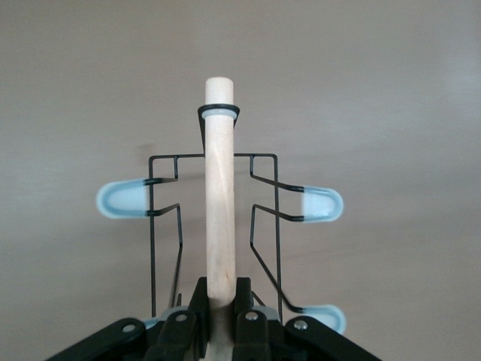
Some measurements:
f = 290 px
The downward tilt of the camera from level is 89°.
